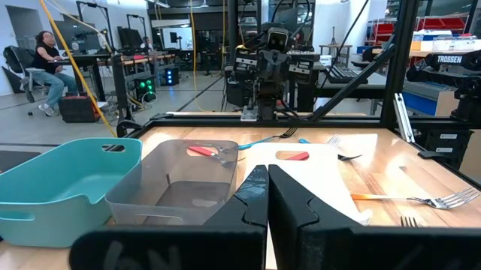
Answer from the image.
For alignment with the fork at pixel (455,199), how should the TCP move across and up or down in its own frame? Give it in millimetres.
327 to the right, 169 down
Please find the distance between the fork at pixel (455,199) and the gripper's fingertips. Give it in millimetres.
434
